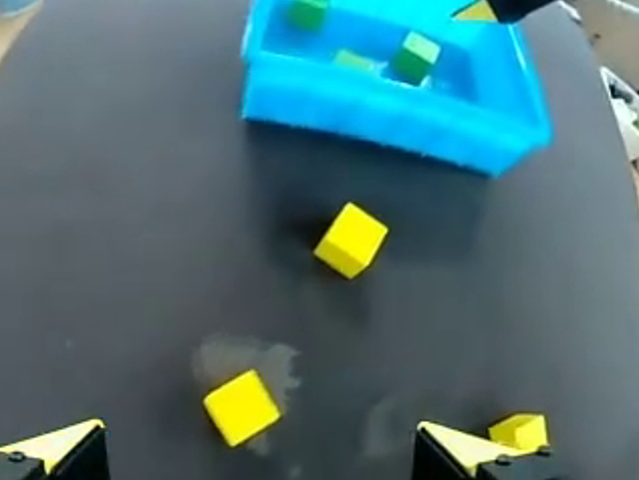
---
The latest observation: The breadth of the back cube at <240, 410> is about 0.035 m.
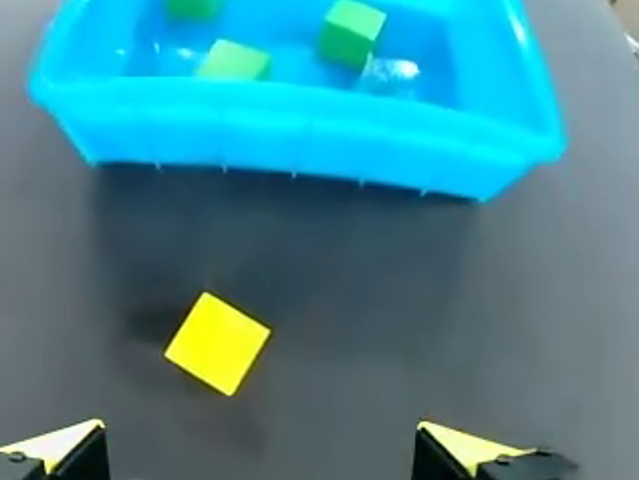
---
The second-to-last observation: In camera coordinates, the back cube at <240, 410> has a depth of 0.218 m.
